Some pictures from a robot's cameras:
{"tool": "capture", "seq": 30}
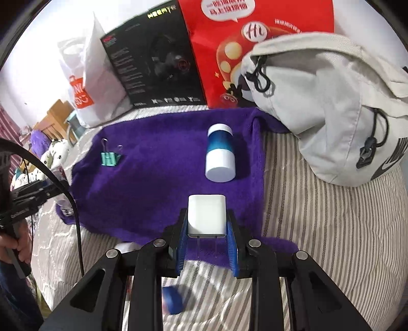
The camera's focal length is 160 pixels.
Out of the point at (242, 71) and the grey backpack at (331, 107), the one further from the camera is the point at (242, 71).
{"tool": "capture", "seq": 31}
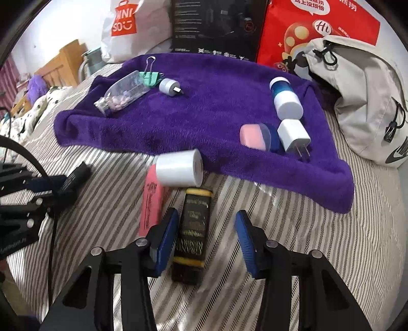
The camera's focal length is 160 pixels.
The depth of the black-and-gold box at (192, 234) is 10.7 centimeters.
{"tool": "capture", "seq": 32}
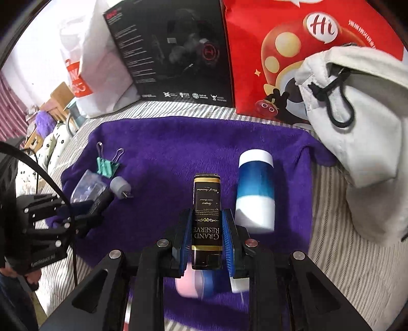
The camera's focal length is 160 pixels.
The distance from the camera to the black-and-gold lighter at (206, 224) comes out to 11.2 centimeters.
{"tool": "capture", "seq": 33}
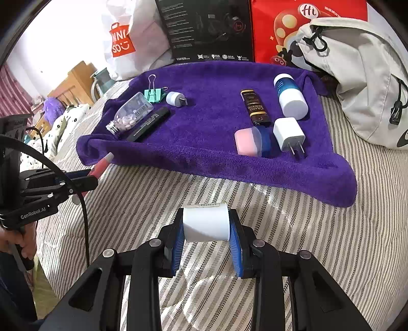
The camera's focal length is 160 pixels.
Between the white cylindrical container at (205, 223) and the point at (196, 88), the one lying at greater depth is the point at (196, 88).
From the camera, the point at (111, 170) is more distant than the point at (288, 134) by 6.0 centimeters.
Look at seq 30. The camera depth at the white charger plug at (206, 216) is 10.3 centimeters.
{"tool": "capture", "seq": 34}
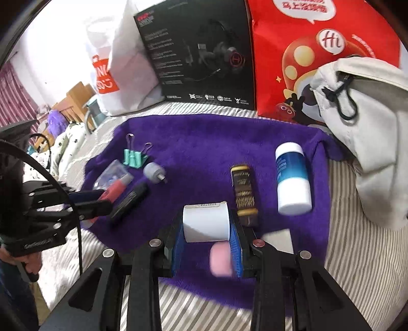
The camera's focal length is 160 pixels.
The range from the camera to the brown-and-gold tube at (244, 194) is 16.4 centimeters.
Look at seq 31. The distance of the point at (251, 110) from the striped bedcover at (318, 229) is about 16.1 centimeters.
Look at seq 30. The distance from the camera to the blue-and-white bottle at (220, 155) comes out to 18.0 centimeters.
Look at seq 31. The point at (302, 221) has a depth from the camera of 12.0 centimeters.
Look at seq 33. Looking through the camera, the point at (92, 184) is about 15.4 centimeters away.
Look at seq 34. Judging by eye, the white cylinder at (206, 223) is 9.9 centimeters from the camera.
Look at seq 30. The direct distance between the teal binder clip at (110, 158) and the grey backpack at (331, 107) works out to 34.0 centimeters.
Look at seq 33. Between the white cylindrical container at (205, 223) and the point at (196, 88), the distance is 23.6 centimeters.
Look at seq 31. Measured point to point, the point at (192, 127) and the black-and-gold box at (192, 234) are 11.3 centimeters apart.
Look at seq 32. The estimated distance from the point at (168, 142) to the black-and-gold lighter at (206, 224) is 13.8 centimeters.
